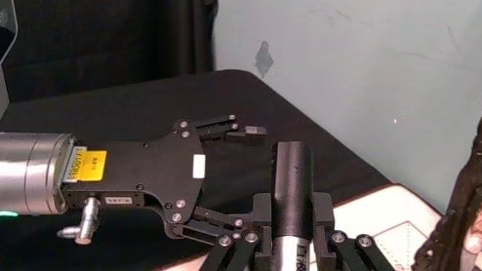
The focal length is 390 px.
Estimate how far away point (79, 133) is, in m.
0.56
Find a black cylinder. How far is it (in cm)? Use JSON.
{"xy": [292, 162], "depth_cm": 16.1}
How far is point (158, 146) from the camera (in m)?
0.29
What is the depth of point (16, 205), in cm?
24.8
